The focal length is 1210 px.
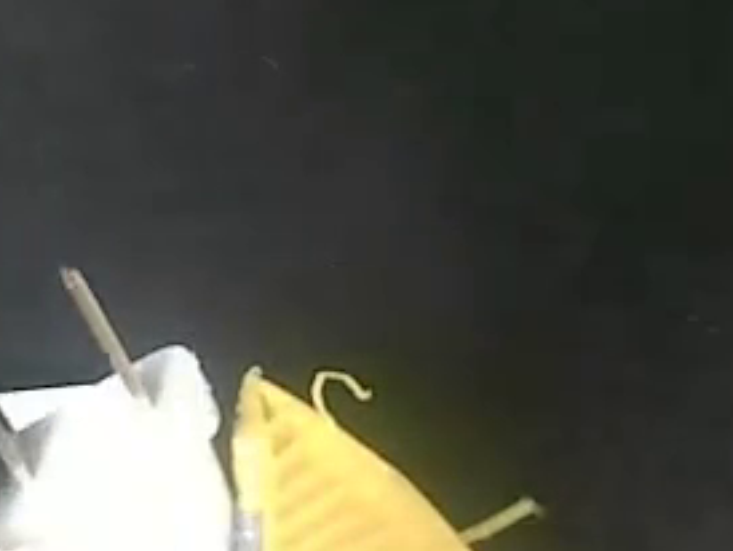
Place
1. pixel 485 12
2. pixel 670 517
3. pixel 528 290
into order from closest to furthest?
pixel 485 12
pixel 528 290
pixel 670 517

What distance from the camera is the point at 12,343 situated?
18.7 centimetres

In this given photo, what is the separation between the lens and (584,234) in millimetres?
196

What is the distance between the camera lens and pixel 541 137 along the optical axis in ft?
0.615

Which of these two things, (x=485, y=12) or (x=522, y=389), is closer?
(x=485, y=12)

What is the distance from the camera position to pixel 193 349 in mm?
193

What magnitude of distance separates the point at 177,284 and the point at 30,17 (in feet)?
0.155

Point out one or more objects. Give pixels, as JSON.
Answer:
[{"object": "white plug", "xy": [124, 512]}]

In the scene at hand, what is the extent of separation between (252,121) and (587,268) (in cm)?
5.8

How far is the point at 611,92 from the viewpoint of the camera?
0.612ft

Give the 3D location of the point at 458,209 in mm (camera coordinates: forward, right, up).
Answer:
(190, 14, 10)

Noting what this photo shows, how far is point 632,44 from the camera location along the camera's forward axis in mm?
184

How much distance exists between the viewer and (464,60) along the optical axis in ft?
0.590

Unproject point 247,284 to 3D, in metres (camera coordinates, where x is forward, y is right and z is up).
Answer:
(0.190, -0.018, -0.001)

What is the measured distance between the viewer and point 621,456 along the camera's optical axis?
0.709 ft

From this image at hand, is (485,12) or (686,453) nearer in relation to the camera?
(485,12)

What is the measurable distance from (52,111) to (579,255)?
8.4 centimetres

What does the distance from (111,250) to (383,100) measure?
0.047 meters
